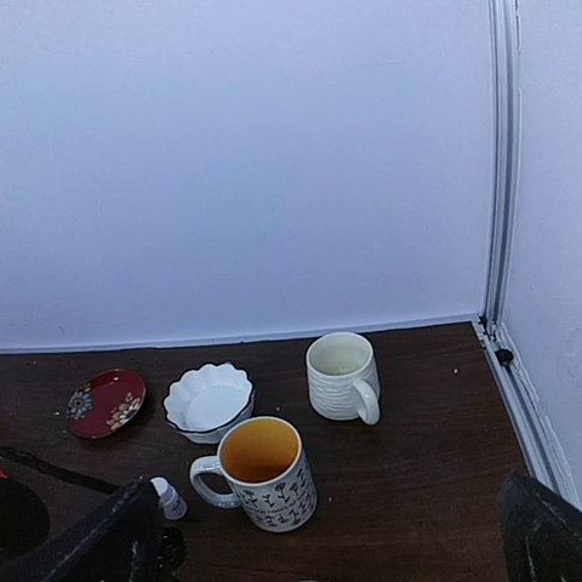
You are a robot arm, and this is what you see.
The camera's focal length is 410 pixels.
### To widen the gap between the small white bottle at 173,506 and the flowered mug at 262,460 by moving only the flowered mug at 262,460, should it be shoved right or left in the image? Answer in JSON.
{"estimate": "right"}

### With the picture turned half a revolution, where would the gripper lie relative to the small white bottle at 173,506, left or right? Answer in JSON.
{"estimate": "left"}

